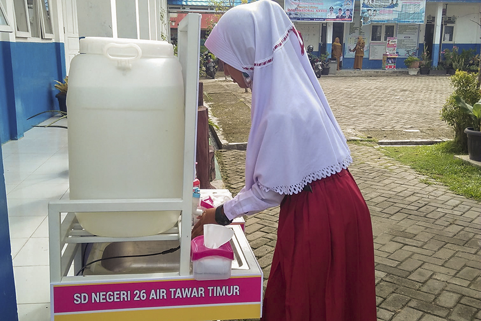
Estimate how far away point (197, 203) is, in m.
1.77
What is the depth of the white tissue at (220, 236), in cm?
141.3
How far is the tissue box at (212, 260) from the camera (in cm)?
135.3
